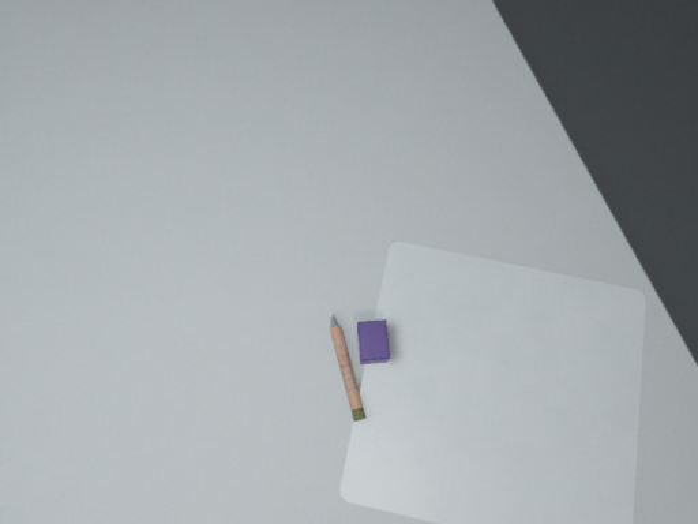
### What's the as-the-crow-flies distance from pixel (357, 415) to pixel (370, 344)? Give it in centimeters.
Approximately 6.8 cm.

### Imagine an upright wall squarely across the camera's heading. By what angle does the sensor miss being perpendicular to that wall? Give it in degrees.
Approximately 16°.

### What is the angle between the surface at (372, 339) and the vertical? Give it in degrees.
Approximately 90°.

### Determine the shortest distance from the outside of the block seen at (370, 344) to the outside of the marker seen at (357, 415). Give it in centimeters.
Approximately 0.8 cm.

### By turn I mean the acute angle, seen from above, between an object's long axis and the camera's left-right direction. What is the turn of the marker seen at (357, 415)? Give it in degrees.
Approximately 75°.

